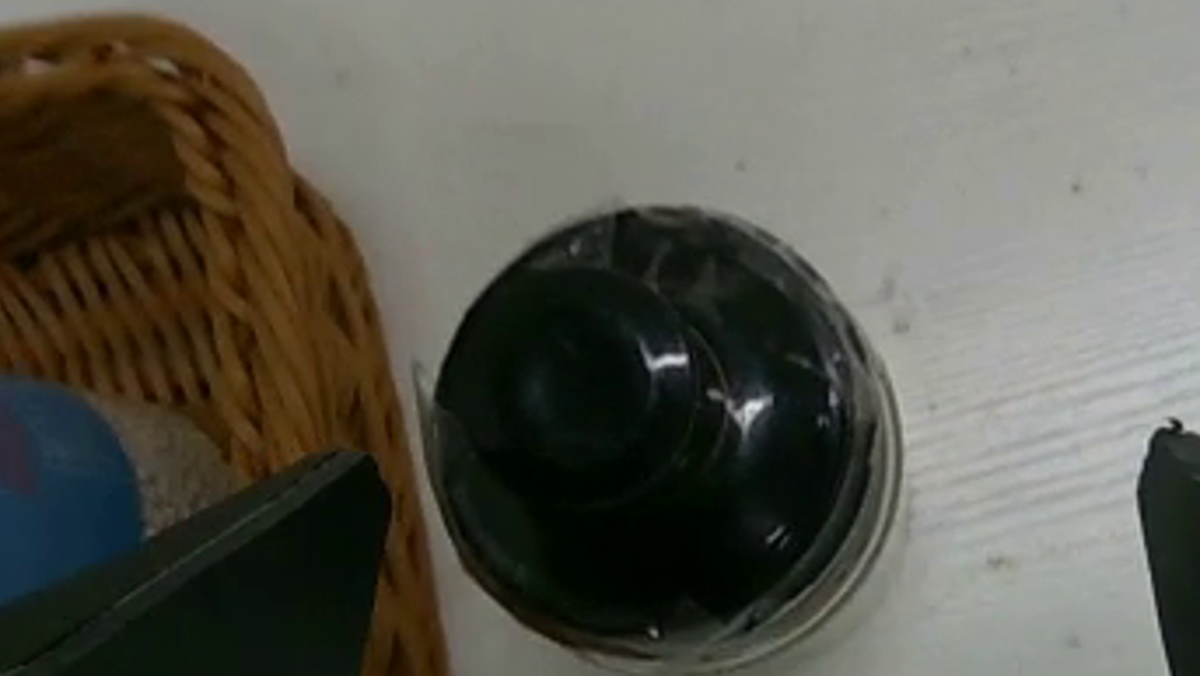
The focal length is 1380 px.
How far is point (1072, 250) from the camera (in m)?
0.28
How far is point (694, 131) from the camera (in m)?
0.29
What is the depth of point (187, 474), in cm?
25.3
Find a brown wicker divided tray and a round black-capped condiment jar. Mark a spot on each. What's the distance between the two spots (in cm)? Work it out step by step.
Brown wicker divided tray: pixel (64, 197), depth ~ 28.1 cm
Round black-capped condiment jar: pixel (662, 415), depth ~ 14.2 cm
Gap in the image plane ~ 14.1 cm
Depth gap = 28.1 - 14.2 = 13.9 cm
Total distance = sqrt(gap in the image plane**2 + depth gap**2) = sqrt(14.1**2 + 13.9**2) = 19.8 cm
